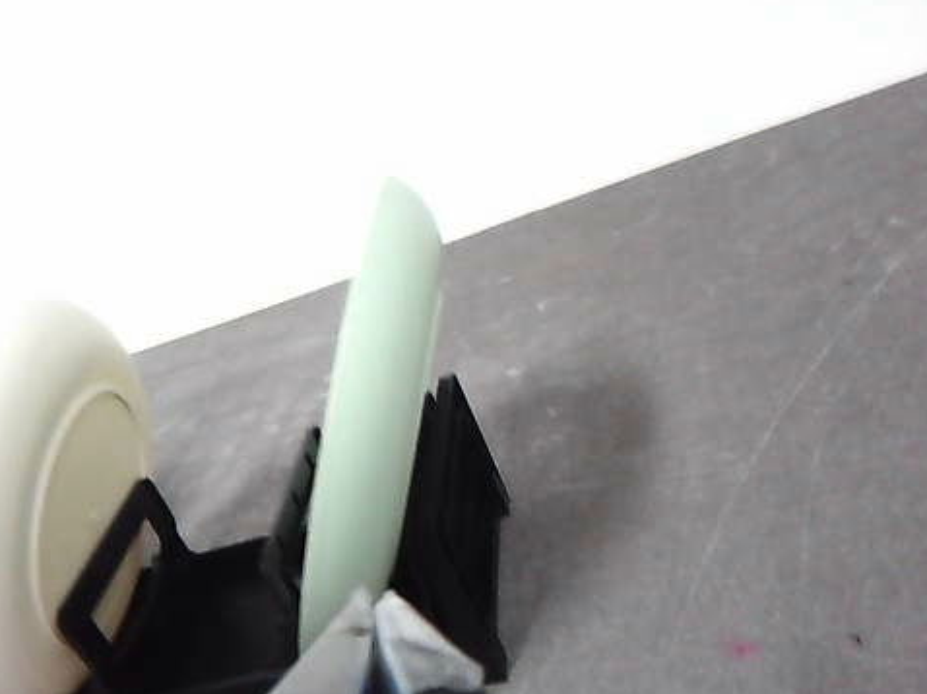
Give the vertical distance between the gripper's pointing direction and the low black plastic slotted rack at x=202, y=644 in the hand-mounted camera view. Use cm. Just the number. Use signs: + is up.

-17.7

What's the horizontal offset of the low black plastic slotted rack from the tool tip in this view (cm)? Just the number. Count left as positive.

8.7

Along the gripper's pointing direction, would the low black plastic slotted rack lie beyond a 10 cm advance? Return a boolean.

True

